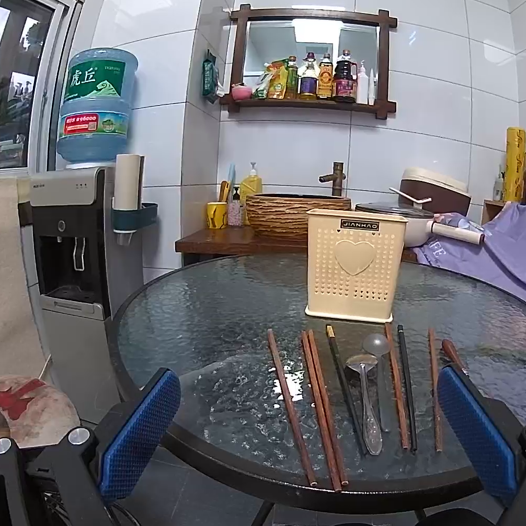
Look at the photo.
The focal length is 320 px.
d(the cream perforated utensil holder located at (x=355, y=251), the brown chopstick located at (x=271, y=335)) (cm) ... 16.4
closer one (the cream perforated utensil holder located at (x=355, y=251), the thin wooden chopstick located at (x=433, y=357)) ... thin wooden chopstick
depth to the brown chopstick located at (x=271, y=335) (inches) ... 16.2
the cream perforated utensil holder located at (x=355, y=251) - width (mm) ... 131
